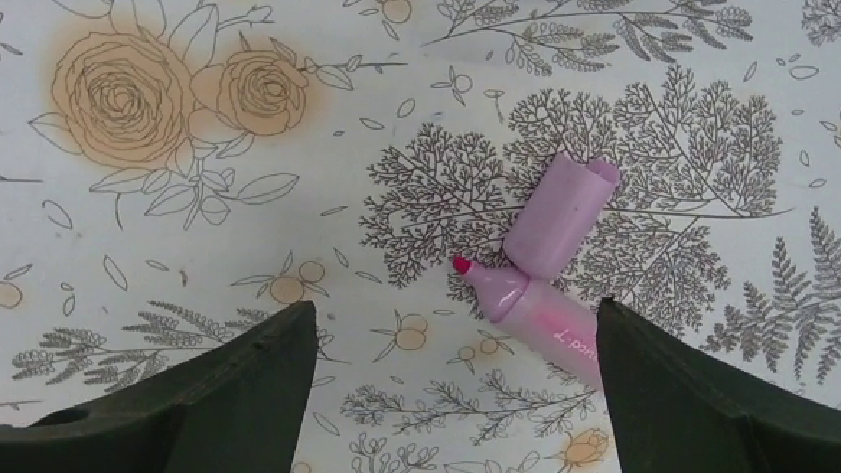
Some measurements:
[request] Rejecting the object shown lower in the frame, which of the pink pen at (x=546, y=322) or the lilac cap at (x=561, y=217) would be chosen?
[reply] The lilac cap
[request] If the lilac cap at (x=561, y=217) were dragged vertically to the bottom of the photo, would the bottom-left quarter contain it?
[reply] No
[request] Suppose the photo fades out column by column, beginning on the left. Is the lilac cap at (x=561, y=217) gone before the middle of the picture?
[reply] No
